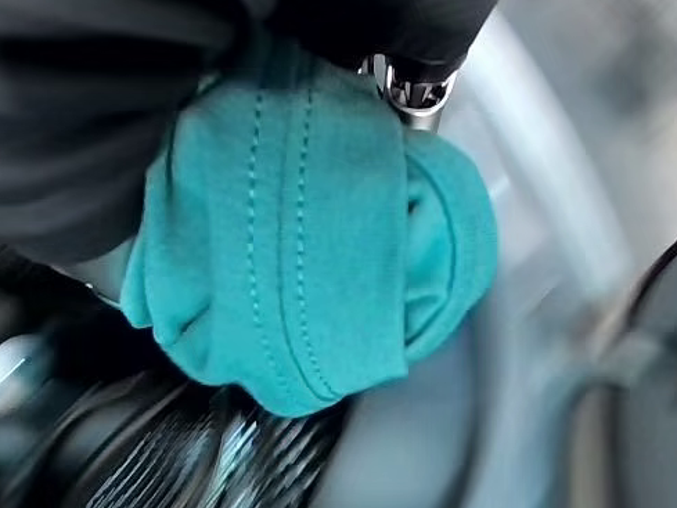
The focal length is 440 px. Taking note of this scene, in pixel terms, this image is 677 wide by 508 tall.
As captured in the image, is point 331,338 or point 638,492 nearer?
point 331,338

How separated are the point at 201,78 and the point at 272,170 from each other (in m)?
0.016

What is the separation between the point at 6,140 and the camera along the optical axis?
0.054 meters

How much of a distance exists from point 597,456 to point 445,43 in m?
0.135

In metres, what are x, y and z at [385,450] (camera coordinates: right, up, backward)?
(0.016, -0.065, -0.143)

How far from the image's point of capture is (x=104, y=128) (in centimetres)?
6.1

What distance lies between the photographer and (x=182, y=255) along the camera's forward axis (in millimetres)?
70

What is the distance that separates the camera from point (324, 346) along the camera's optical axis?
2.84 inches

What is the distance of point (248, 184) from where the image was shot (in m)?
0.067

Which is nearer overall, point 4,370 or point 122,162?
point 122,162

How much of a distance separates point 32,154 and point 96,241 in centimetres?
1.8

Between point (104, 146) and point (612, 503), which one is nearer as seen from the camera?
point (104, 146)

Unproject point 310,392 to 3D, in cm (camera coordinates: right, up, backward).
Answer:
(-0.5, -2.5, -7.6)

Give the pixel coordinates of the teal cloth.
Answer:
[292, 237]

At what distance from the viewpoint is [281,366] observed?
0.242ft

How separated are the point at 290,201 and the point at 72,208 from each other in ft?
0.119

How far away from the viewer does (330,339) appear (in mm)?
72

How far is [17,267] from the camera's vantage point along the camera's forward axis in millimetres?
118
